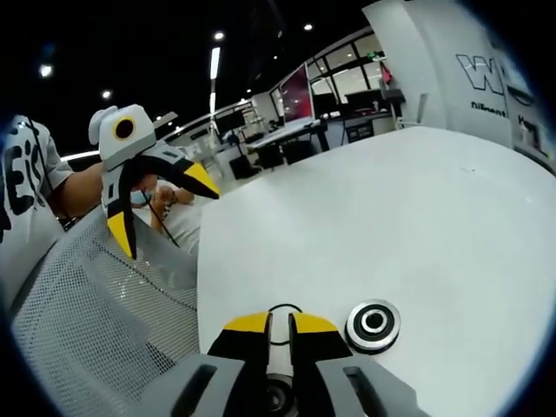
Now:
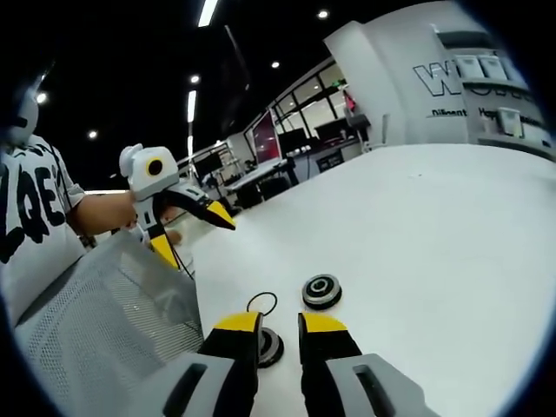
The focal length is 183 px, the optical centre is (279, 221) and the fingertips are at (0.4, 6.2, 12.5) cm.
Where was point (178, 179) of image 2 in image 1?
[158, 141]
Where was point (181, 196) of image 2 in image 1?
[157, 161]
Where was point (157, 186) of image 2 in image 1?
[128, 151]
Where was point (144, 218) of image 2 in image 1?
[108, 192]
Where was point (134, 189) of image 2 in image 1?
[102, 157]
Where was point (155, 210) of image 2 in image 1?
[122, 181]
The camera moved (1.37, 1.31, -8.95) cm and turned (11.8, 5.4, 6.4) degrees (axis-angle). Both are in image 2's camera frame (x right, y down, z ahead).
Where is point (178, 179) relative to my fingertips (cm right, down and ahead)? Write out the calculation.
In image 1: (158, 141)
Lens distortion: too large to triangulate
Estimated depth ≈ 25.0 cm
Right of the camera ≈ -15.8 cm
Down from the camera ≈ -6.5 cm
Offset = (right, down, depth) - fingertips = (-15.8, -6.5, 25.0) - (0.4, 6.2, 12.5) = (-16.2, -12.7, 12.5) cm
Between the fingers? no
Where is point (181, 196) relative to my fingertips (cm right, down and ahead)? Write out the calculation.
In image 1: (157, 161)
Lens distortion: too large to triangulate
Estimated depth ≈ 24.1 cm
Right of the camera ≈ -14.6 cm
Down from the camera ≈ -3.6 cm
Offset = (right, down, depth) - fingertips = (-14.6, -3.6, 24.1) - (0.4, 6.2, 12.5) = (-15.0, -9.8, 11.6) cm
Between the fingers? no
